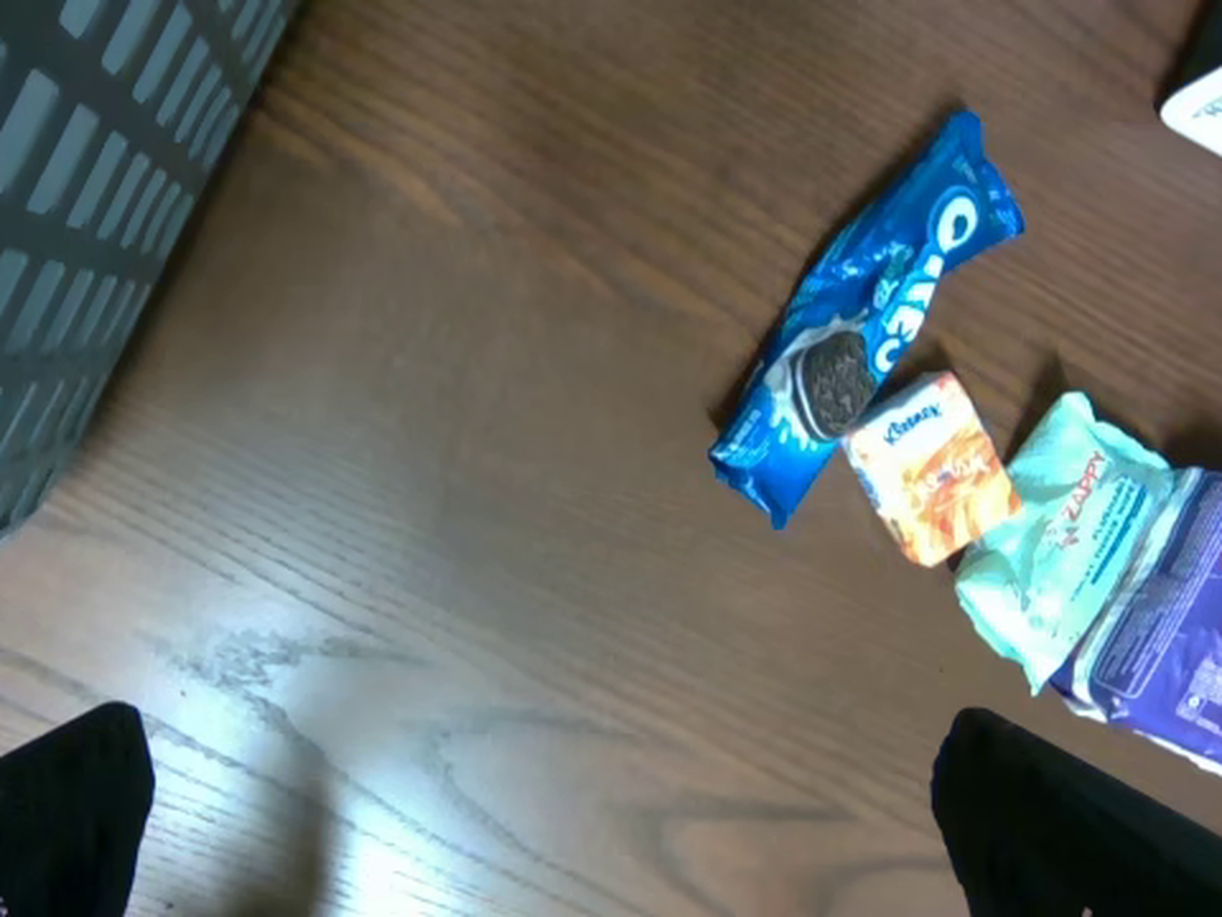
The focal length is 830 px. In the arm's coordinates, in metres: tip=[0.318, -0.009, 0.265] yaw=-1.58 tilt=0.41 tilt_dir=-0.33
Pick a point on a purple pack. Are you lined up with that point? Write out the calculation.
Purple pack: at (1207, 661)
Where the gripper would land: (451, 495)
Gap right in the picture ≈ 0.319 m
Gap up in the picture ≈ -0.066 m
Picture right, in the arm's axes = (cos(yaw), sin(yaw)) = (cos(-1.58), sin(-1.58)) = (-0.009, -1.000)
Picture up, in the arm's axes = (-sin(yaw), cos(yaw)) = (1.000, -0.009)
Move = gap right * picture right + gap up * picture up = 0.319 * (-0.009, -1.000) + (-0.066) * (1.000, -0.009) = (-0.069, -0.318) m
Goal = tip + move = (0.318, -0.009) + (-0.069, -0.318) = (0.249, -0.327) m
Length of the move = sqrt((-0.069)^2 + (-0.318)^2) = 0.325 m
Lined up (within 0.02 m)? 0.325 >= 0.02, so no
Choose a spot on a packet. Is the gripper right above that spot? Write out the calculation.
Packet: at (948, 212)
Where the gripper would land: (451, 495)
Gap right in the picture ≈ 0.204 m
Gap up in the picture ≈ 0.122 m
Picture right, in the arm's axes = (cos(yaw), sin(yaw)) = (cos(-1.58), sin(-1.58)) = (-0.009, -1.000)
Picture up, in the arm's axes = (-sin(yaw), cos(yaw)) = (1.000, -0.009)
Move = gap right * picture right + gap up * picture up = 0.204 * (-0.009, -1.000) + 0.122 * (1.000, -0.009) = (0.120, -0.205) m
Goal = tip + move = (0.318, -0.009) + (0.120, -0.205) = (0.438, -0.214) m
Length of the move = sqrt(0.120^2 + (-0.205)^2) = 0.238 m
Lined up (within 0.02 m)? 0.238 >= 0.02, so no
